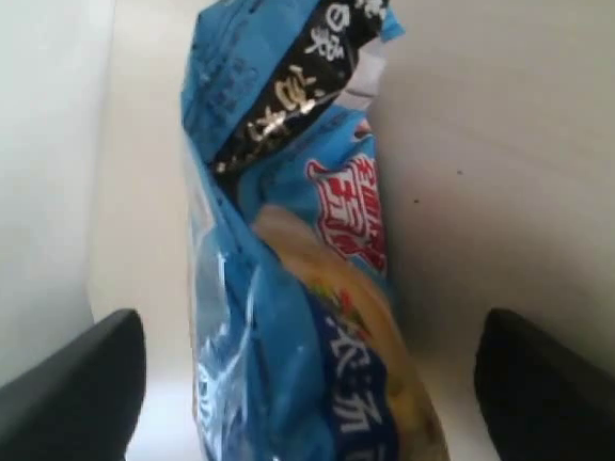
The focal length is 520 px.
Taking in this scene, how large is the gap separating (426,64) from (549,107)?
4.2 centimetres

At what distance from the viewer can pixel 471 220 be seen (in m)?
0.13

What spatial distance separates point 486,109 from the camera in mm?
125

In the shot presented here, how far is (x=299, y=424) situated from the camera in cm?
8.7

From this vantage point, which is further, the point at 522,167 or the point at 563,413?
the point at 522,167

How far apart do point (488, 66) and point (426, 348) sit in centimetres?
7.4

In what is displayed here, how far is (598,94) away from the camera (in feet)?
0.33

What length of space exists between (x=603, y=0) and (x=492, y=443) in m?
0.10

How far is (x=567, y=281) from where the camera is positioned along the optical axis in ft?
0.35

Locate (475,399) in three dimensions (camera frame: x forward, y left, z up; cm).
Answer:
(12.7, -4.0, -4.0)

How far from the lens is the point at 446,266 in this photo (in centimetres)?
13.6

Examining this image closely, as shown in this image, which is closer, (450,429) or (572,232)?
(572,232)

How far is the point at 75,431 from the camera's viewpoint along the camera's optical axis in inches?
3.56

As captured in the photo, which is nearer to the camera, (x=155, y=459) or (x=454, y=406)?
(x=454, y=406)

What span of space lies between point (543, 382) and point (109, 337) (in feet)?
0.26

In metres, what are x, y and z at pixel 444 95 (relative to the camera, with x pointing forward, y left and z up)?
(0.137, -0.036, 0.036)

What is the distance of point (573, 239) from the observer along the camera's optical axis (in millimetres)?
106
